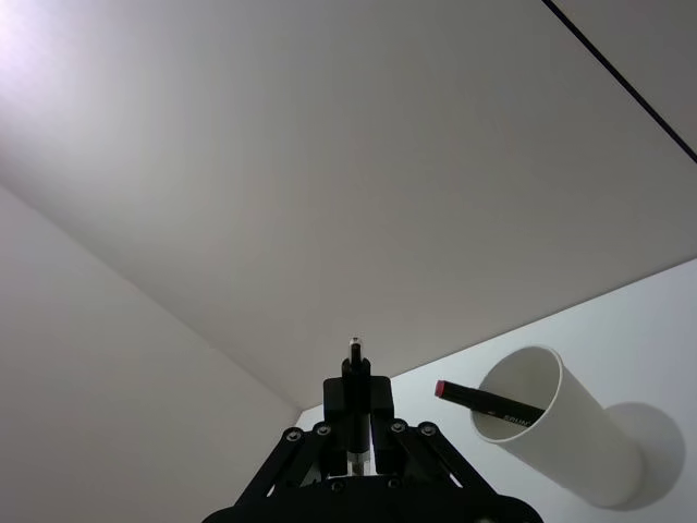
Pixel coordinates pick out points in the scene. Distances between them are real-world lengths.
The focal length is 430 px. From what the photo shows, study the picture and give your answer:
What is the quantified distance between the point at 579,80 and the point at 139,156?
607 millimetres

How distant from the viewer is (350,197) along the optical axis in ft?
1.84

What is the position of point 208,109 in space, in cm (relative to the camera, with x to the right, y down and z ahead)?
(-17.9, -20.0, 55.9)

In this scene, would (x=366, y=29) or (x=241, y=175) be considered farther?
(x=241, y=175)

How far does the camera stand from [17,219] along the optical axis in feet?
2.83

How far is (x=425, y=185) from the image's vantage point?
50.1 centimetres

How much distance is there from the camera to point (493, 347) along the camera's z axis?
60.5cm

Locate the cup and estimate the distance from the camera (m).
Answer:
(554,425), 0.291 m

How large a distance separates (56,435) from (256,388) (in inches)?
15.34

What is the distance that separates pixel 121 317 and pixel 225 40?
2.126 feet

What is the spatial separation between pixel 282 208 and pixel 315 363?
385 millimetres

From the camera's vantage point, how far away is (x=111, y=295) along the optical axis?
904mm

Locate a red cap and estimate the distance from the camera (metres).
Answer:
(440,388), 0.359 metres

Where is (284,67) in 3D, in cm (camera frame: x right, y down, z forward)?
(-6.8, -21.7, 47.5)

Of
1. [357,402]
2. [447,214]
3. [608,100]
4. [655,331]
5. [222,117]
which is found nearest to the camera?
[357,402]

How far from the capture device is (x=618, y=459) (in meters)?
0.32

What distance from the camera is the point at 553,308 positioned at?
540 millimetres

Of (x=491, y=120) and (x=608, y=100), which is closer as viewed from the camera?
(x=608, y=100)

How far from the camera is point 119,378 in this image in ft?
2.80
